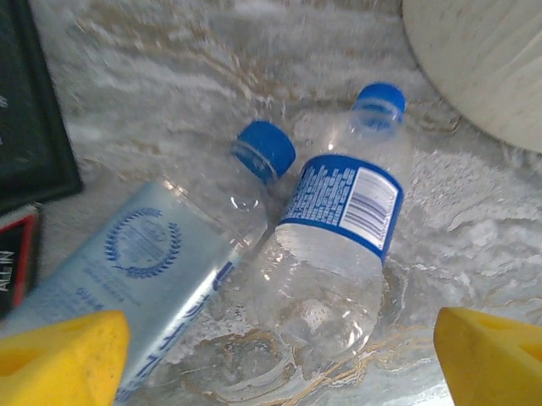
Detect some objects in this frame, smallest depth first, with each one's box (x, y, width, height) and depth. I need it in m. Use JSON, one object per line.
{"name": "clear plastic bottle", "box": [0, 122, 296, 282], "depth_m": 0.132}
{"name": "clear plastic bottle", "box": [252, 83, 160, 287], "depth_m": 0.141}
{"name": "black framed sign", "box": [0, 0, 82, 213], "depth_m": 0.148}
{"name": "beige round object", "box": [403, 0, 139, 152], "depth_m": 0.199}

